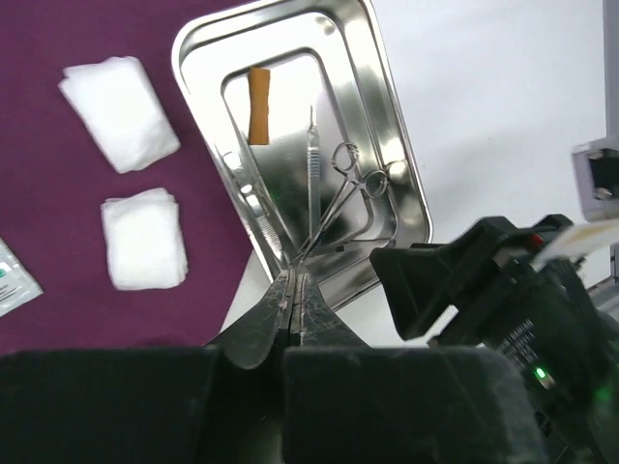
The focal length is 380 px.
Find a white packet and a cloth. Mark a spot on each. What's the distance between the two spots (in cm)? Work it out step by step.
White packet: pixel (17, 285), depth ≈ 26.6 cm
Cloth: pixel (110, 92), depth ≈ 25.6 cm
Gap in the image plane ≈ 15.2 cm
Depth gap = 26.6 - 25.6 = 1.0 cm
Distance = √(gap in the image plane² + depth gap²) = √(15.2² + 1.0²) = 15.2 cm
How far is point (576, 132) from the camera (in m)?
0.47
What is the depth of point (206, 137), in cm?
25.5
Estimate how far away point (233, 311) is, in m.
0.34
